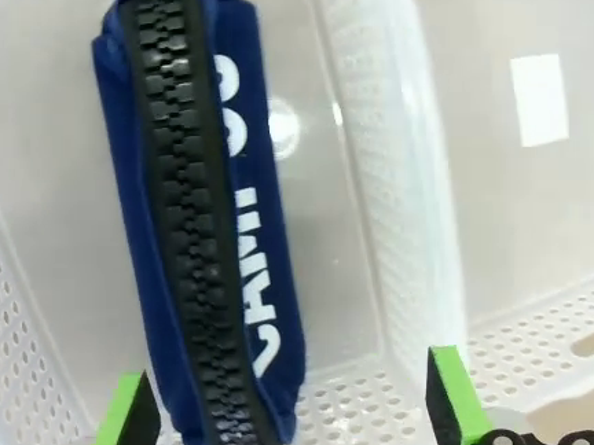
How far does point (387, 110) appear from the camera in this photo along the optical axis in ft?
0.630

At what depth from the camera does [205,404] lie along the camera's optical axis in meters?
0.172

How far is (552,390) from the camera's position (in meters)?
0.225

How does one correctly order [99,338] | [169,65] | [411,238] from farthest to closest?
[99,338], [411,238], [169,65]

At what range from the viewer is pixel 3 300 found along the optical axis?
0.217 meters

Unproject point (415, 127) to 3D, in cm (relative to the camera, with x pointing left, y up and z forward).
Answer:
(-4.4, 3.5, 17.6)

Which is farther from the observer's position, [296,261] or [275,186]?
[296,261]

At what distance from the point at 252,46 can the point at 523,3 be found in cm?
15.5

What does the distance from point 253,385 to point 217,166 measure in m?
0.078

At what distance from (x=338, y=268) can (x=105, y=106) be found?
0.145 meters

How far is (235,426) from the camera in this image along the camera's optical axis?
0.176 metres

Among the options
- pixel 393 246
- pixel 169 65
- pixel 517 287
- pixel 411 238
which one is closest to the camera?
pixel 169 65

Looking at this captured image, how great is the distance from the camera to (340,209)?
0.257m

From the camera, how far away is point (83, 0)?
208 mm

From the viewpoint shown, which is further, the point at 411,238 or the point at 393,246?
the point at 393,246

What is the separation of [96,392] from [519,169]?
10.76 inches

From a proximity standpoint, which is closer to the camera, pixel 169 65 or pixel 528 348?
pixel 169 65

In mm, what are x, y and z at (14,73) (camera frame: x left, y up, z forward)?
(137, 75, 211)

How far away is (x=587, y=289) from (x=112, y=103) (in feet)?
0.986

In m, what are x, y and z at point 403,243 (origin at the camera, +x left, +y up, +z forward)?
(-0.047, -0.009, 0.217)

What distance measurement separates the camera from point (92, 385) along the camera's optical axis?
25.7 centimetres

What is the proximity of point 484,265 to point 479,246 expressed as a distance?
1.3cm

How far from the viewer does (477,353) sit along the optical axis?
0.263 meters
